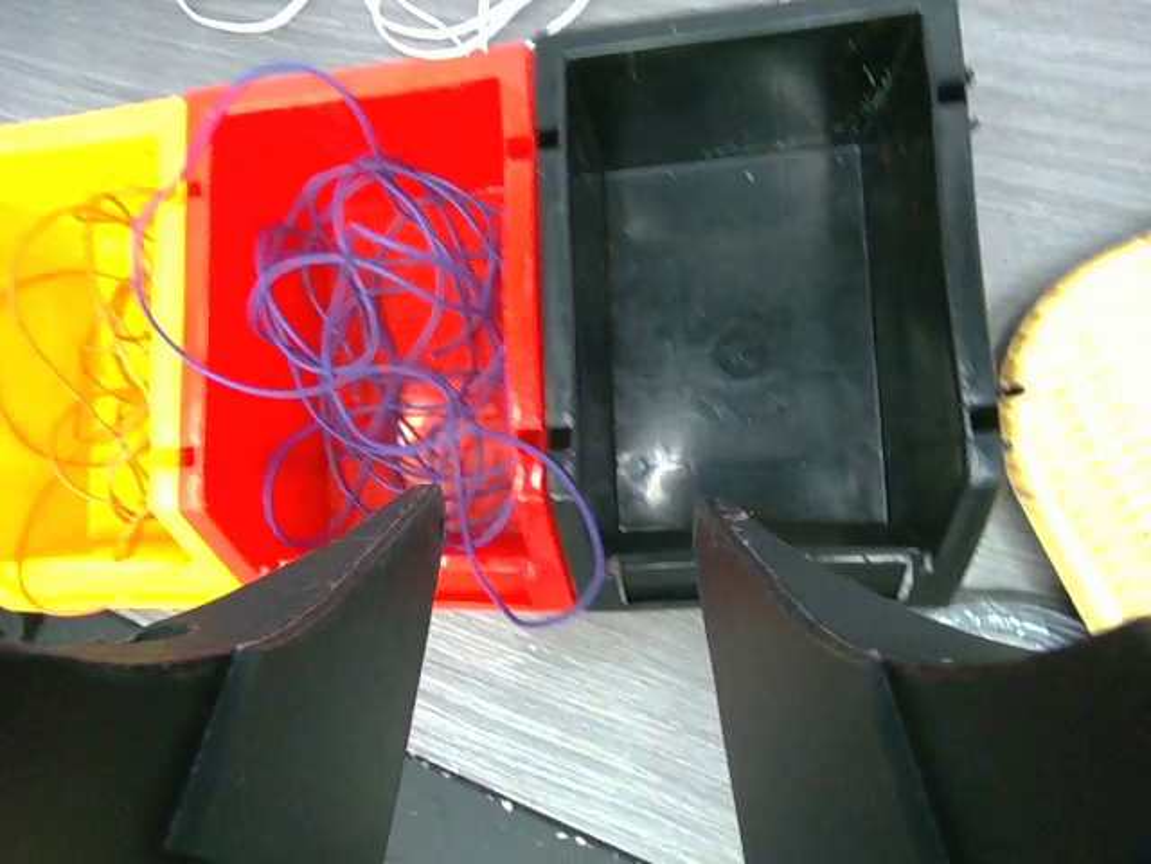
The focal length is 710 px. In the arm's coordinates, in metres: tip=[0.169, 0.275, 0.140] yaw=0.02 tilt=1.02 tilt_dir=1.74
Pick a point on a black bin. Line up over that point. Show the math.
Black bin: at (765, 315)
Where the gripper would land: (642, 518)
Error right in the picture ≈ 0.048 m
Error up in the picture ≈ 0.076 m
Picture right, in the arm's axes = (cos(yaw), sin(yaw)) = (cos(0.02), sin(0.02)) = (1.000, 0.020)
Picture up, in the arm's axes = (-sin(yaw), cos(yaw)) = (-0.020, 1.000)
Move = error right × picture right + error up × picture up = 0.048 × (1.000, 0.020) + 0.076 × (-0.020, 1.000) = (0.046, 0.077) m
Target = tip + move = (0.169, 0.275) + (0.046, 0.077) = (0.215, 0.352) m
Distance to move = √(0.046² + 0.077²) = 0.090 m
Lined up before the move (within 0.02 m)? 0.090 ≥ 0.02, so no
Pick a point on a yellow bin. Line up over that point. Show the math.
Yellow bin: at (74, 162)
Where the gripper would land: (642, 518)
Error right in the picture ≈ -0.193 m
Error up in the picture ≈ 0.124 m
Picture right, in the arm's axes = (cos(yaw), sin(yaw)) = (cos(0.02), sin(0.02)) = (1.000, 0.020)
Picture up, in the arm's axes = (-sin(yaw), cos(yaw)) = (-0.020, 1.000)
Move = error right × picture right + error up × picture up = -0.193 × (1.000, 0.020) + 0.124 × (-0.020, 1.000) = (-0.195, 0.120) m
Target = tip + move = (0.169, 0.275) + (-0.195, 0.120) = (-0.026, 0.395) m
Distance to move = √((-0.195)² + 0.120²) = 0.229 m
Lined up before the move (within 0.02 m)? 0.229 ≥ 0.02, so no
